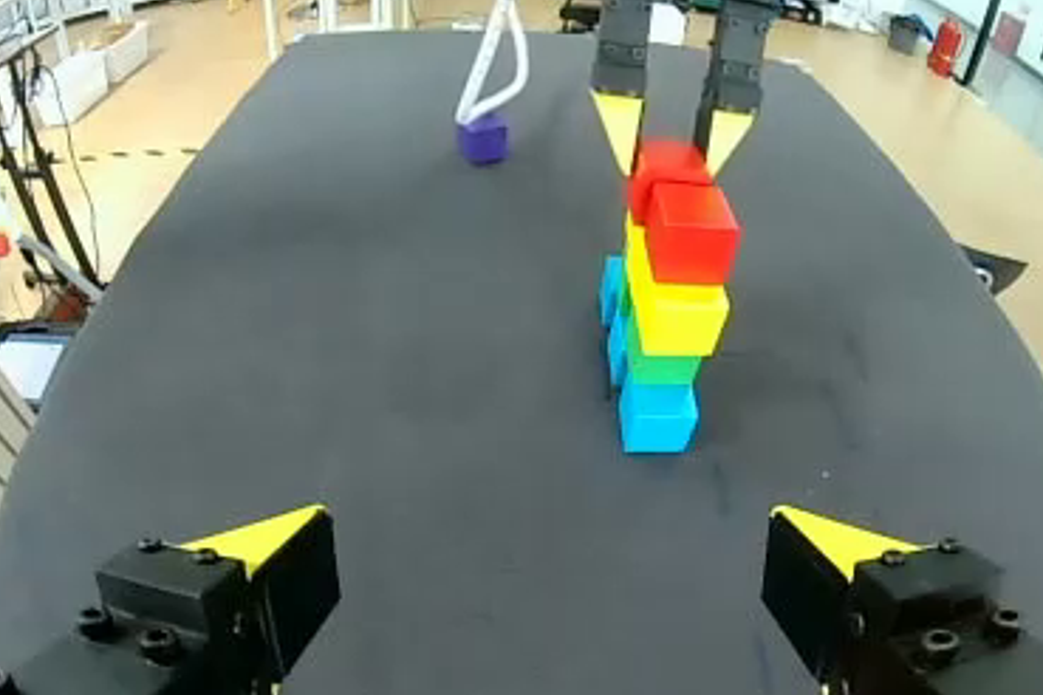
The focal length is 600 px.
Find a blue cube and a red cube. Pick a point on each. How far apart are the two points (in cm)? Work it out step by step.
Blue cube: pixel (657, 413), depth ≈ 26.9 cm
Red cube: pixel (696, 235), depth ≈ 22.6 cm
Gap in the image plane ≈ 7.7 cm
Depth gap = 26.9 − 22.6 = 4.3 cm
Distance = √(gap in the image plane² + depth gap²) = √(7.7² + 4.3²) = 8.8 cm
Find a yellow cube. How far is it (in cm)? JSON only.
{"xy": [676, 315], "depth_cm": 23.8}
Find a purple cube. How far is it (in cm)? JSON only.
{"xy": [481, 137], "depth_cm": 44.4}
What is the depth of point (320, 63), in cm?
59.4
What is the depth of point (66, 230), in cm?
110.3
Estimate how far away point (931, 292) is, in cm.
40.7
